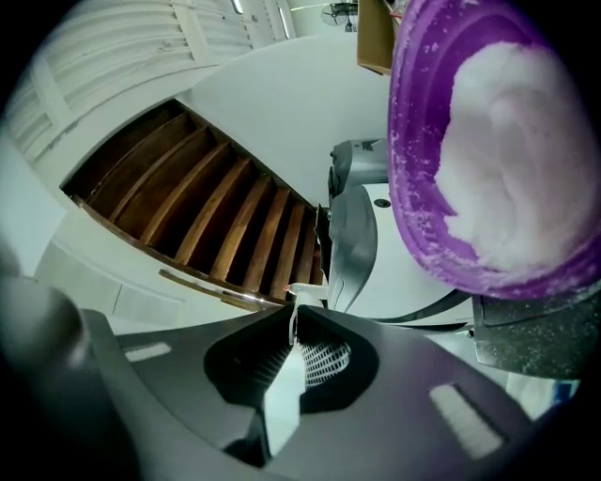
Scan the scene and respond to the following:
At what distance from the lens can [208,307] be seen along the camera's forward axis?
155.8 centimetres

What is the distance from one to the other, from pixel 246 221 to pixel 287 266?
567 mm

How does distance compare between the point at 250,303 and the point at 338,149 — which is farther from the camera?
the point at 250,303

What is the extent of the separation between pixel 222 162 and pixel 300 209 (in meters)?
0.981

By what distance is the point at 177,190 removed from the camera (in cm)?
81.6

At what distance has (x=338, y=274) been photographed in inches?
15.06

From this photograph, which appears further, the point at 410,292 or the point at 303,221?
the point at 303,221

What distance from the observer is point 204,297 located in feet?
4.778

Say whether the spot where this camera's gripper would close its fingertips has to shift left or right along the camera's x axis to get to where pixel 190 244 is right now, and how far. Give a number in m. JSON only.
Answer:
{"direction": "left", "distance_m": 0.708}

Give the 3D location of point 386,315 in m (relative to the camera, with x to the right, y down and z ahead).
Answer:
(0.280, 0.251, 0.375)

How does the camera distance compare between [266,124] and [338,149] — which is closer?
[338,149]

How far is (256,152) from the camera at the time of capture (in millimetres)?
1261

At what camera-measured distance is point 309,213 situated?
6.008 ft

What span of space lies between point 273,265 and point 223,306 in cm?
131.1

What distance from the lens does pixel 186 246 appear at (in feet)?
2.629

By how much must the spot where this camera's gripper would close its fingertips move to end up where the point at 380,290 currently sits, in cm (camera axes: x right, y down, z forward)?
(21.8, 8.6, 21.3)

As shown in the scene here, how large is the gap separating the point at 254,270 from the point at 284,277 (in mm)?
294

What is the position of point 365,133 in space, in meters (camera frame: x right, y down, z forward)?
(0.548, -0.832, 0.942)

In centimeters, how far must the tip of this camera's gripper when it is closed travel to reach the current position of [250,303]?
152.0

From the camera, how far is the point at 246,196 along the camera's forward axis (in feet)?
4.259

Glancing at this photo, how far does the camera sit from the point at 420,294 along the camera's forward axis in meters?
0.290

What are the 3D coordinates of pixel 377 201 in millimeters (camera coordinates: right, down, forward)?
(252, -110, 409)

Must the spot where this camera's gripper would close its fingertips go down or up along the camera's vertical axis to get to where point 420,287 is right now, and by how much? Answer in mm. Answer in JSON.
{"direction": "down", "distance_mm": 76}

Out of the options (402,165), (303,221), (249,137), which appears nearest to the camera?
(402,165)

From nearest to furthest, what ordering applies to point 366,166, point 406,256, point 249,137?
point 406,256 → point 366,166 → point 249,137

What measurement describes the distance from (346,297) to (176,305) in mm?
1549

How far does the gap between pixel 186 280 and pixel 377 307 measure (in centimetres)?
139.5
